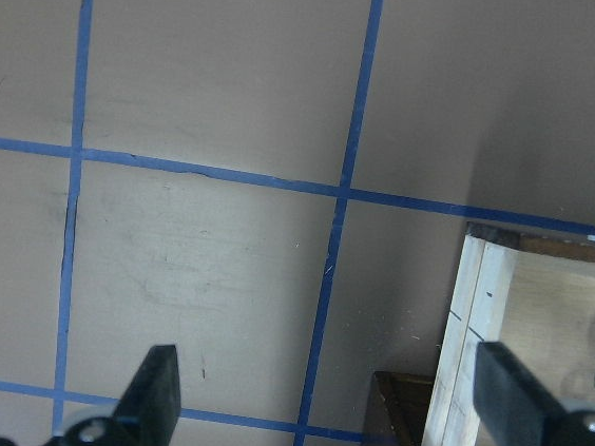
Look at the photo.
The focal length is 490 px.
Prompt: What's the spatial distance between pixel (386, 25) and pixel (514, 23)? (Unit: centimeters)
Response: 10.7

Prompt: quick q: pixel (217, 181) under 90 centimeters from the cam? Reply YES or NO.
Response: YES

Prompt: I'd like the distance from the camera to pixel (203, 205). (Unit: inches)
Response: 17.3

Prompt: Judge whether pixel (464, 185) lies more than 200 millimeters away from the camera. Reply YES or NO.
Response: YES

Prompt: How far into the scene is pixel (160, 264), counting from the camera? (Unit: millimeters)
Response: 449

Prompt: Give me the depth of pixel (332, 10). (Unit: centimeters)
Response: 41.2

